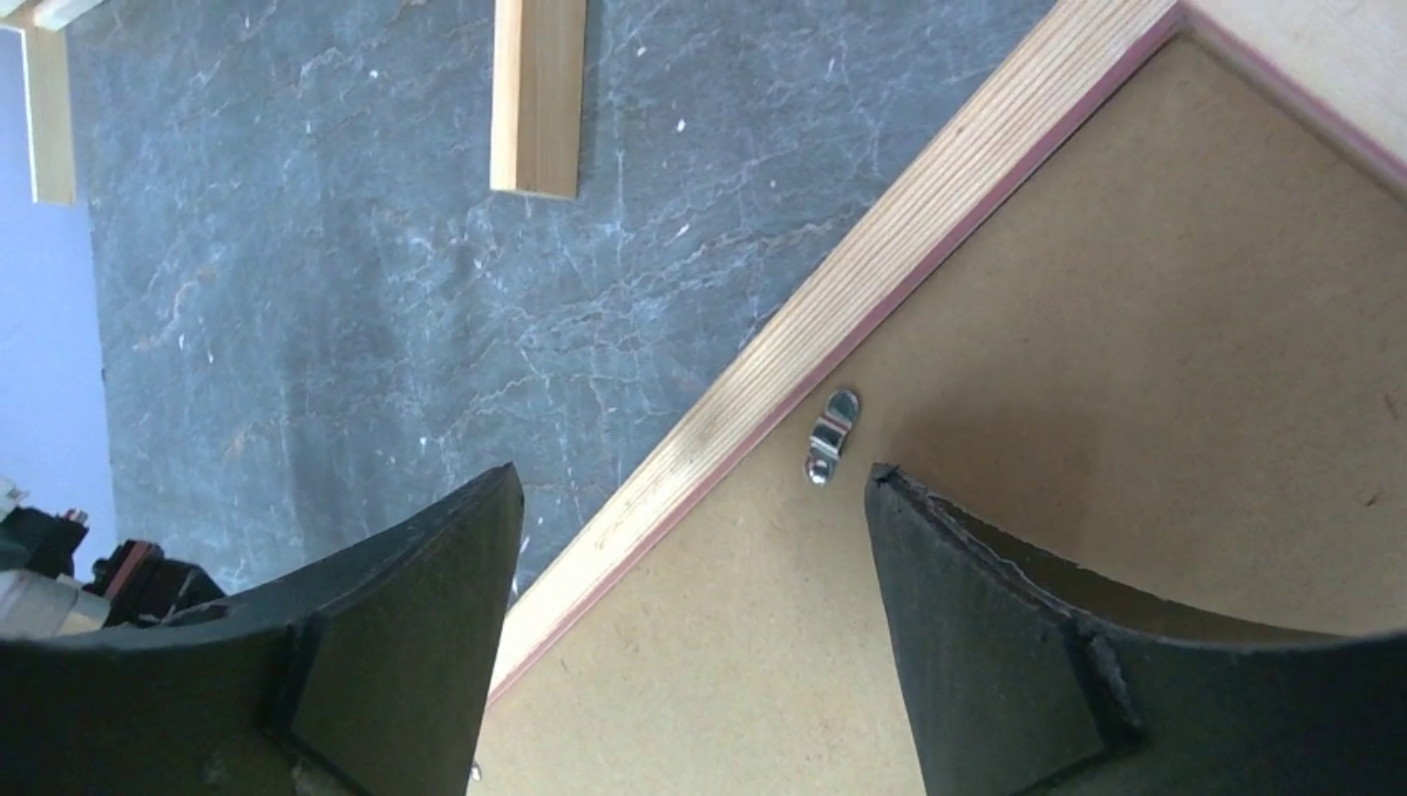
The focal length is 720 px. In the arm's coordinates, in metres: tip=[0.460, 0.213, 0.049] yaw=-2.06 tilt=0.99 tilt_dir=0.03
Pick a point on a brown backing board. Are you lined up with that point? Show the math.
Brown backing board: at (1130, 377)
Where the gripper would land if lowered straight down: (769, 462)
Gap right in the picture ≈ 0.075 m
Gap up in the picture ≈ 0.022 m
Picture right, in the arm's axes = (cos(yaw), sin(yaw)) = (cos(-2.06), sin(-2.06)) = (-0.470, -0.883)
Picture up, in the arm's axes = (-sin(yaw), cos(yaw)) = (0.883, -0.470)
Move = gap right × picture right + gap up × picture up = 0.075 × (-0.470, -0.883) + 0.022 × (0.883, -0.470) = (-0.016, -0.077) m
New position = tip + move = (0.460, 0.213) + (-0.016, -0.077) = (0.444, 0.136) m
Distance to move = √((-0.016)² + (-0.077)²) = 0.079 m
Lined up (within 0.02 m)? 0.079 ≥ 0.02, so no
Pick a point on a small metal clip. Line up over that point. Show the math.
Small metal clip: at (837, 418)
Where the gripper would land if lowered straight down: (769, 462)
Gap right in the picture ≈ 0.018 m
Gap up in the picture ≈ 0.012 m
Picture right, in the arm's axes = (cos(yaw), sin(yaw)) = (cos(-2.06), sin(-2.06)) = (-0.470, -0.883)
Picture up, in the arm's axes = (-sin(yaw), cos(yaw)) = (0.883, -0.470)
Move = gap right × picture right + gap up × picture up = 0.018 × (-0.470, -0.883) + 0.012 × (0.883, -0.470) = (0.002, -0.022) m
New position = tip + move = (0.460, 0.213) + (0.002, -0.022) = (0.462, 0.191) m
Distance to move = √(0.002² + (-0.022)²) = 0.022 m
Lined up to begin with (within 0.02 m)? 0.022 ≥ 0.02, so no
